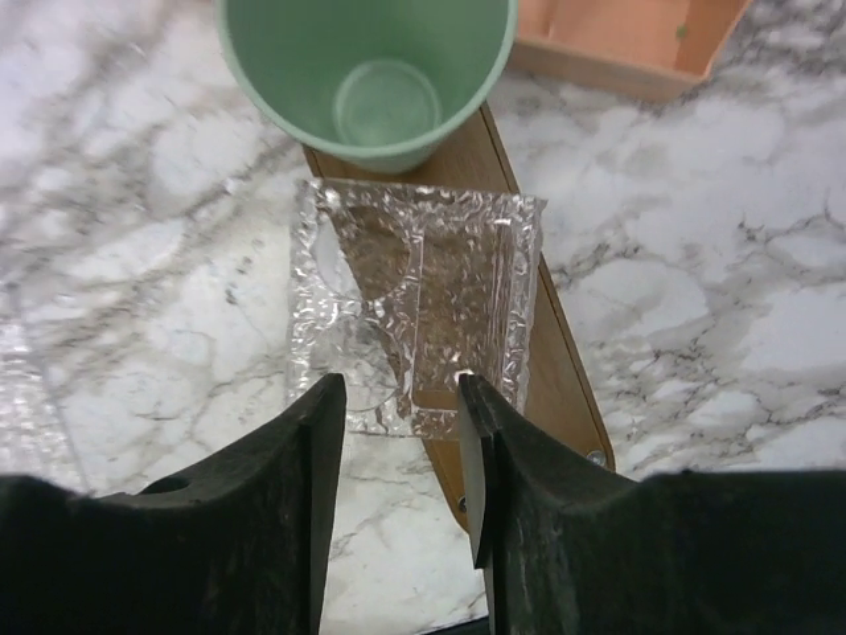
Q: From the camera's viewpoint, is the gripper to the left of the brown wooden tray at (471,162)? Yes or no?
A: Yes
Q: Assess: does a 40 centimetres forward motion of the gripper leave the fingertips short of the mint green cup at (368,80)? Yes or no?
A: No
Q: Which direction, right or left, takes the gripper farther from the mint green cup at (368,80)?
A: Right
